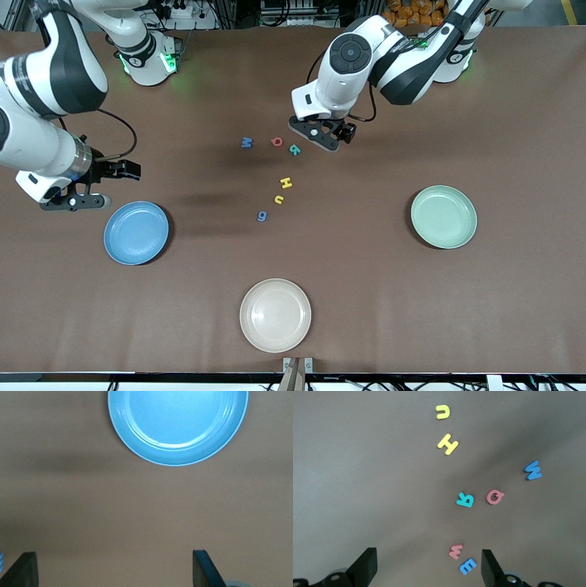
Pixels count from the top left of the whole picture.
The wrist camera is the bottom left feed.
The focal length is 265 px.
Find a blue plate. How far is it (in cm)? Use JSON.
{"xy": [178, 394], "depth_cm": 38.7}
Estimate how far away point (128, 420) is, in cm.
39.6
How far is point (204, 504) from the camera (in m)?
0.448
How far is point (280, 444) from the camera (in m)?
0.413
